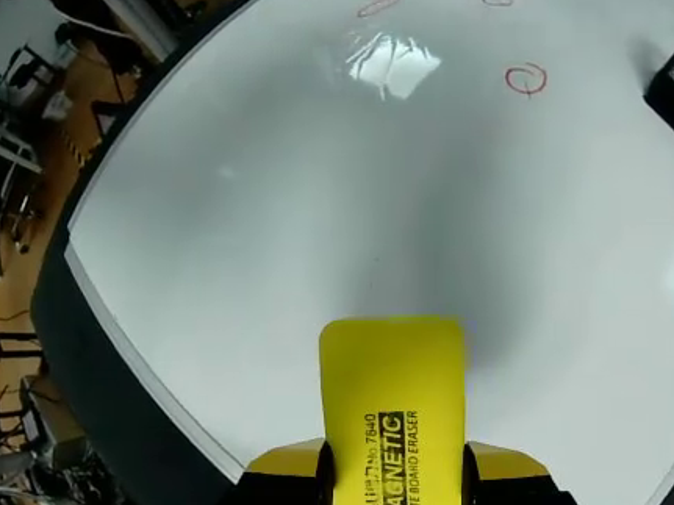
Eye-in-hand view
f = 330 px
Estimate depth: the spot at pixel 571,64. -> About 192 mm
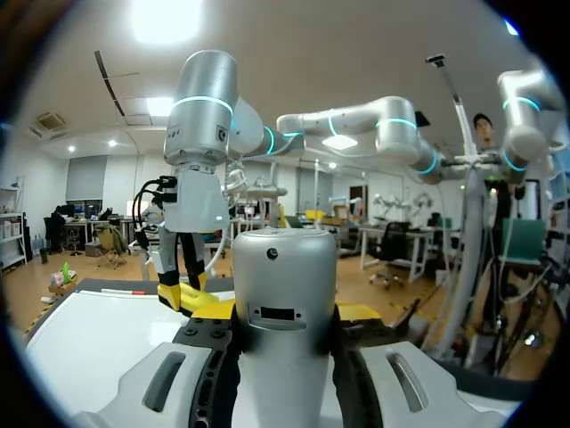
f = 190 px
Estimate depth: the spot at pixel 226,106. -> About 221 mm
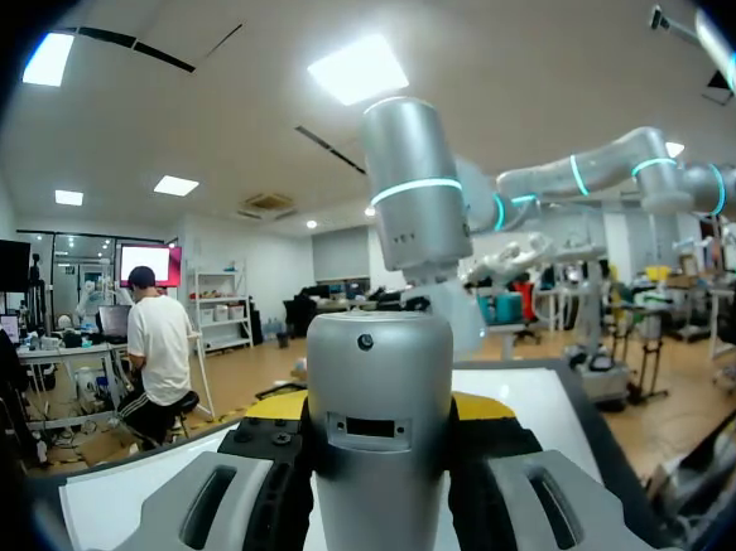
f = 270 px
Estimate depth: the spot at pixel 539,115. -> About 1936 mm
